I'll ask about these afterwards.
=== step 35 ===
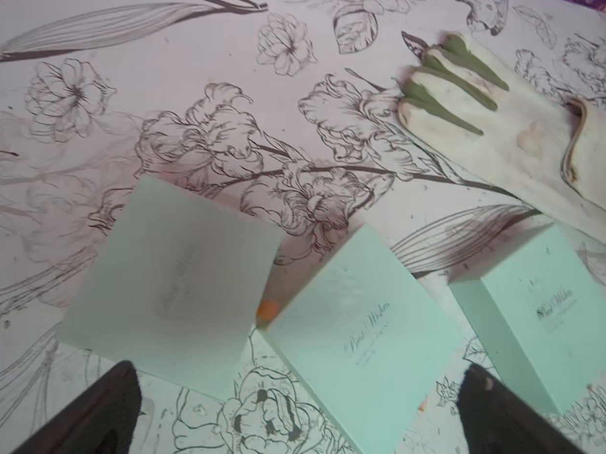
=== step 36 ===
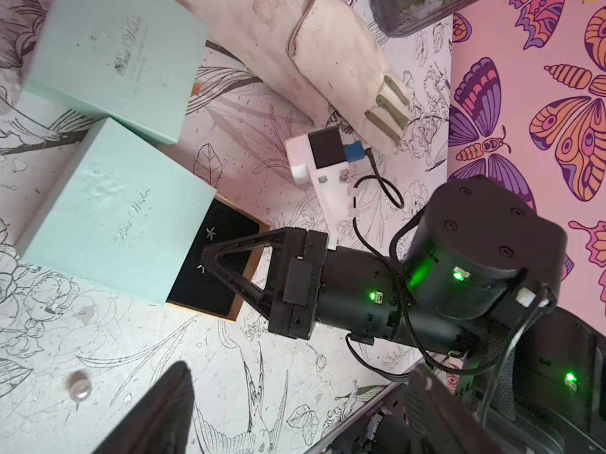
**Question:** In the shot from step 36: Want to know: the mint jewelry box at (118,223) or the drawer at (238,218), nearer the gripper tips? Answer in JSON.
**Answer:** {"result": "mint jewelry box"}

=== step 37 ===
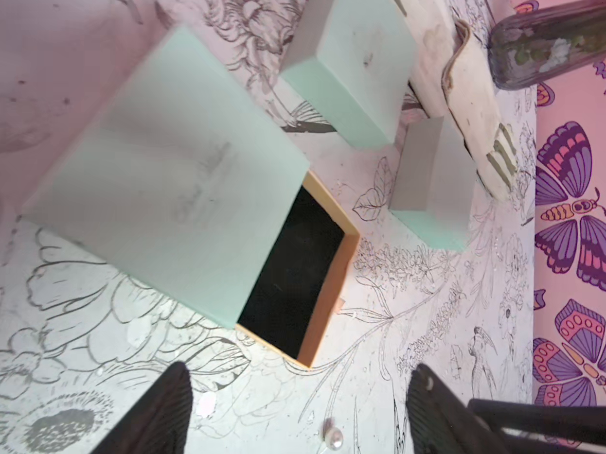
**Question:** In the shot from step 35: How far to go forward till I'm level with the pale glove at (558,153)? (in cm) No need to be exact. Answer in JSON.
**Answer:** {"result_cm": 25}

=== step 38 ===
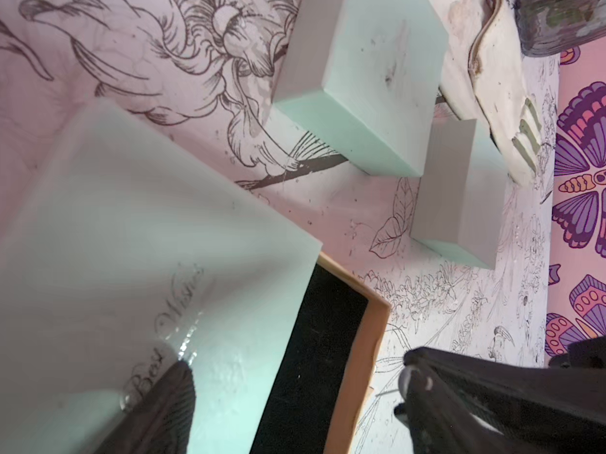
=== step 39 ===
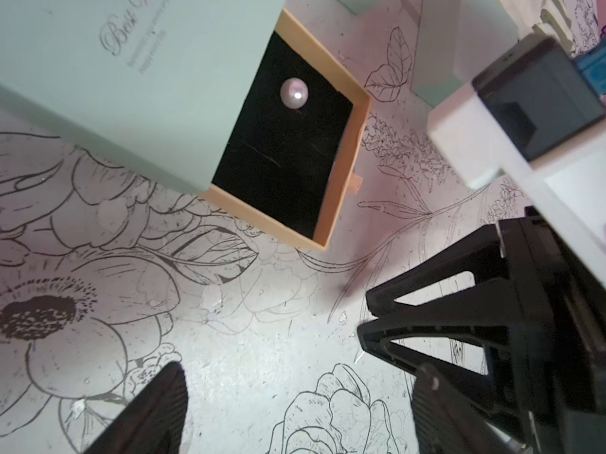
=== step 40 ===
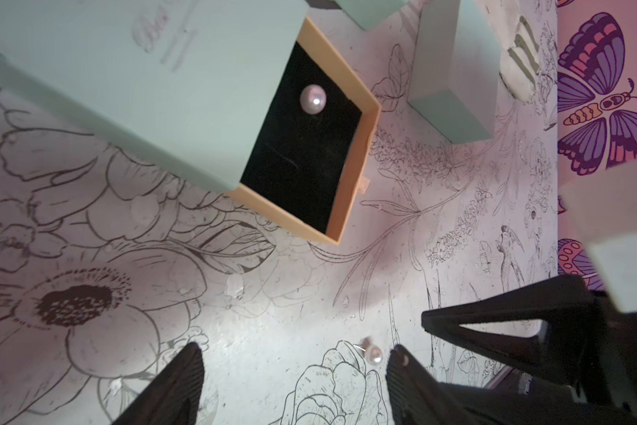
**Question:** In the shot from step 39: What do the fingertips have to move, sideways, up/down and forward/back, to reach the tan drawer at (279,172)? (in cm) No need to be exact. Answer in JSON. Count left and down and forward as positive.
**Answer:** {"left_cm": 1, "down_cm": -2, "forward_cm": 9}

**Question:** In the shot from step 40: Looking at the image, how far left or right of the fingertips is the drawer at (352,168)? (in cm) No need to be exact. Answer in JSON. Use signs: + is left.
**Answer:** {"left_cm": -3}

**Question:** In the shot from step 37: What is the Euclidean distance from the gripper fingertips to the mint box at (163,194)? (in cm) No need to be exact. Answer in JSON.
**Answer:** {"result_cm": 8}

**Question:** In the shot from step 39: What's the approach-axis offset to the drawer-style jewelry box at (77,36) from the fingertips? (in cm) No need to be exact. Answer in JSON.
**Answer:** {"result_cm": 5}

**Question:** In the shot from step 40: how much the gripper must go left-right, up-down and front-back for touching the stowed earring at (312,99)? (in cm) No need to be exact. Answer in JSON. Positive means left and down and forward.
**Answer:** {"left_cm": -1, "down_cm": -7, "forward_cm": 8}

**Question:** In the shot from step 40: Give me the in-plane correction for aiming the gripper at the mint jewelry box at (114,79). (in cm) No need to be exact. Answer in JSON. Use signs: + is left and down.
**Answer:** {"left_cm": 6, "down_cm": -8}

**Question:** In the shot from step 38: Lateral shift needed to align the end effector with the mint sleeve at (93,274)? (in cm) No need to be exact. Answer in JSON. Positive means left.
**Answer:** {"left_cm": 5}

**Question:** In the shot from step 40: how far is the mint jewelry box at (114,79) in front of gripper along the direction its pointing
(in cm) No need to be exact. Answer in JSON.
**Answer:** {"result_cm": 3}

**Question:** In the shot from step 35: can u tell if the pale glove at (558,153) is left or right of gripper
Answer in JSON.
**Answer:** {"result": "right"}

